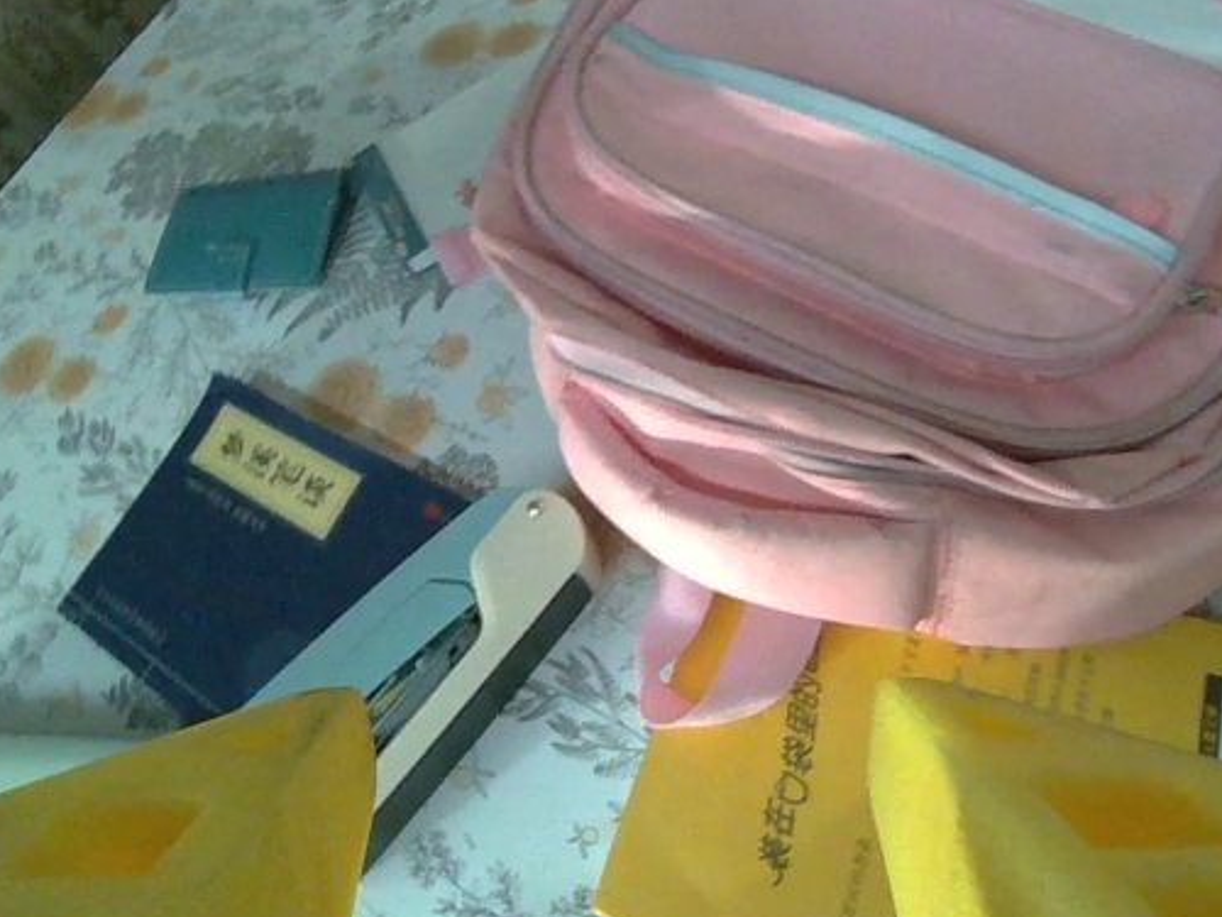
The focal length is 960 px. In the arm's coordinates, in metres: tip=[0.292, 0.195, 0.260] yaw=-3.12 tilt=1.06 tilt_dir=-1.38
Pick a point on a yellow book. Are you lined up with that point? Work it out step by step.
Yellow book: at (797, 832)
Where the gripper would land, going straight down: (842, 912)
Gap right in the image ≈ -0.011 m
Gap up in the image ≈ 0.021 m
Image right, in the arm's axes = (cos(yaw), sin(yaw)) = (cos(-3.12), sin(-3.12)) = (-1.000, -0.022)
Image up, in the arm's axes = (-sin(yaw), cos(yaw)) = (0.022, -1.000)
Move = gap right × image right + gap up × image up = -0.011 × (-1.000, -0.022) + 0.021 × (0.022, -1.000) = (0.011, -0.021) m
Target = tip + move = (0.292, 0.195) + (0.011, -0.021) = (0.303, 0.174) m
Length of the move = √(0.011² + (-0.021)²) = 0.024 m
Lined up (within 0.02 m)? 0.024 ≥ 0.02, so no
